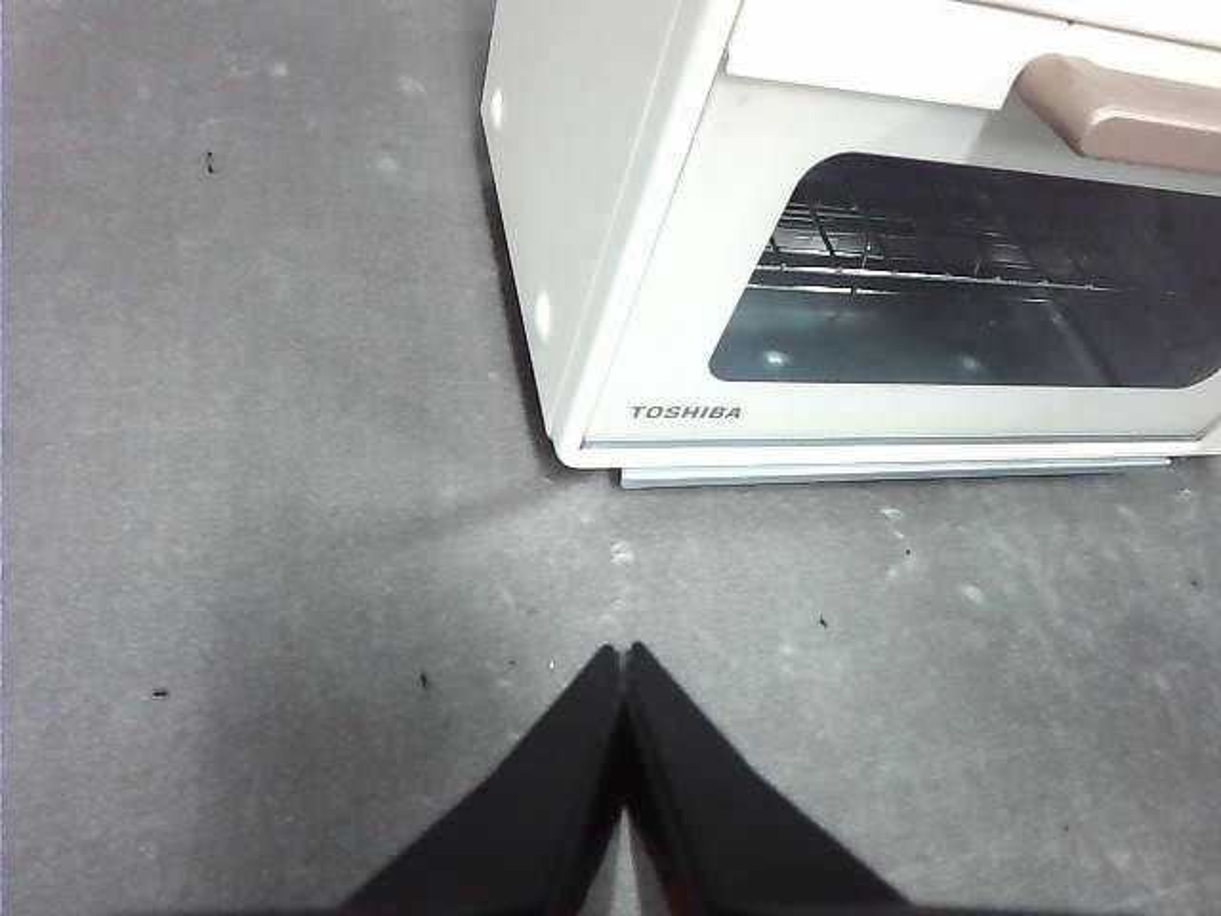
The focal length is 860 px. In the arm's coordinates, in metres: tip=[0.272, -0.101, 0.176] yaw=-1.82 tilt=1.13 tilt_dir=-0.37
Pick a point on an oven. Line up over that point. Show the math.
Oven: at (722, 310)
Spot straight below the gripper: below the image
Gap right in the image: about 0.040 m
Gap up in the image: about 0.147 m
Image right, in the arm's axes = (cos(yaw), sin(yaw)) = (cos(-1.82), sin(-1.82)) = (-0.247, -0.969)
Image up, in the arm's axes = (-sin(yaw), cos(yaw)) = (0.969, -0.247)
Move = gap right * image right + gap up * image up = 0.040 * (-0.247, -0.969) + 0.147 * (0.969, -0.247) = (0.133, -0.075) m
Goal = tip + move = (0.272, -0.101) + (0.133, -0.075) = (0.405, -0.176) m
Distance to move = sqrt(0.133^2 + (-0.075)^2) = 0.153 m
Already lined up (within 0.02 m)? 0.153 >= 0.02, so no
